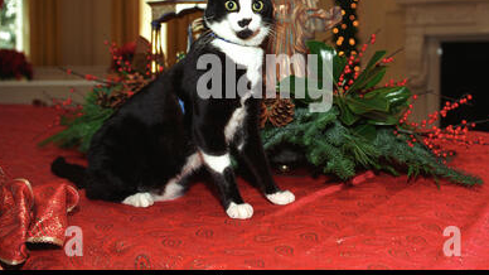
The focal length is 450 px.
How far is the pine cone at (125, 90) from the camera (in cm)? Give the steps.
Endpoints: (101, 106), (147, 74)
Actual size ≈ 15.4 cm
Size in pixels = √((147 - 101)² + (106 - 74)²) = 56 px
Depth = focal length × actual size / size in pixels = 450 × 15.4 / 56 = 123.8 cm
